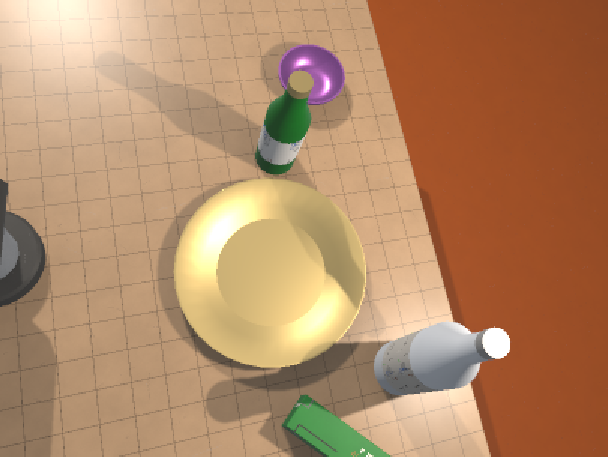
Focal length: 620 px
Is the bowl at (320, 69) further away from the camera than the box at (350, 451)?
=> Yes
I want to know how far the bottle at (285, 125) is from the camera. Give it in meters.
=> 0.794
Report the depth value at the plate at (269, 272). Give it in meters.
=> 0.891
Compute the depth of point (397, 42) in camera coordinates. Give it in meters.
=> 2.077
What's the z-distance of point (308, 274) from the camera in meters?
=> 0.901
